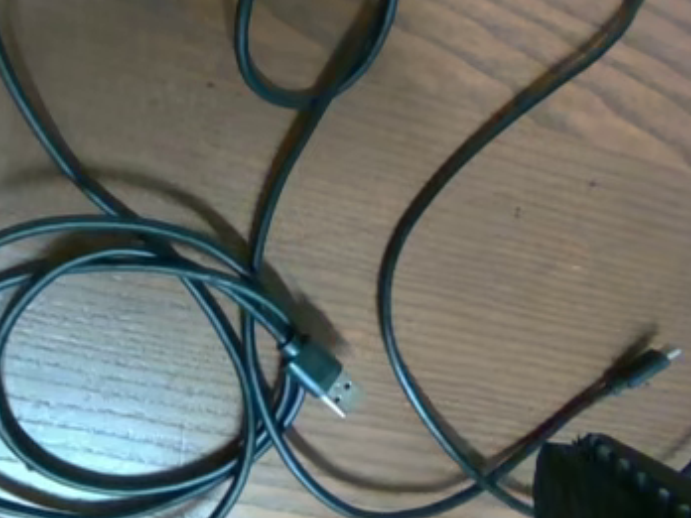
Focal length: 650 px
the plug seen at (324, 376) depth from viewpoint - 0.234m.
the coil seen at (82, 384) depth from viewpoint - 0.210m.
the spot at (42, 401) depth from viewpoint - 0.205m.
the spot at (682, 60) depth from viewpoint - 0.303m.
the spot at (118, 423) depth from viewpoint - 0.217m.
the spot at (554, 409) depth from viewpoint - 0.297m.
